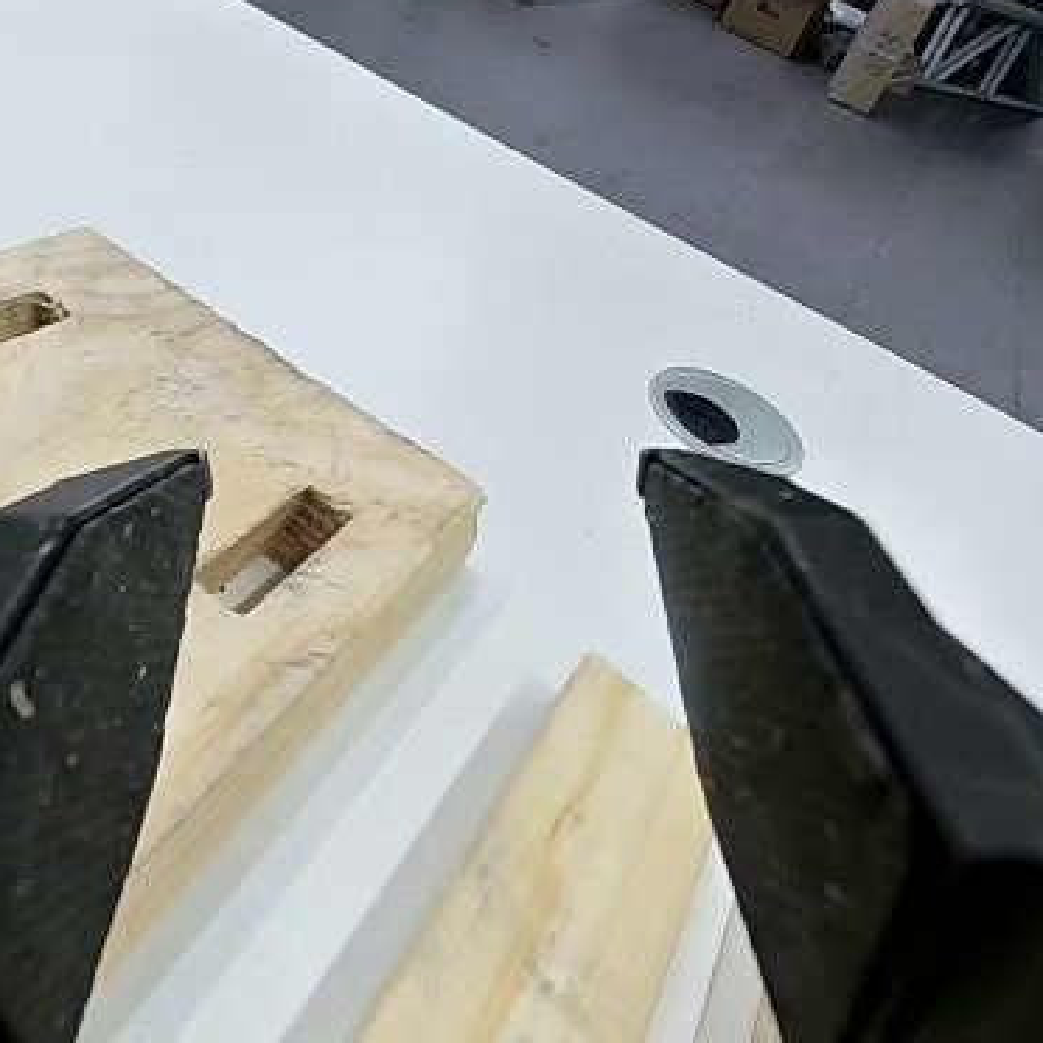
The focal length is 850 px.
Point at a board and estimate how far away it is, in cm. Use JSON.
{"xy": [545, 943], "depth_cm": 13.4}
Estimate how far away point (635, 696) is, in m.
0.17
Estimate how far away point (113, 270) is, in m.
0.23
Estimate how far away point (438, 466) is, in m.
0.20
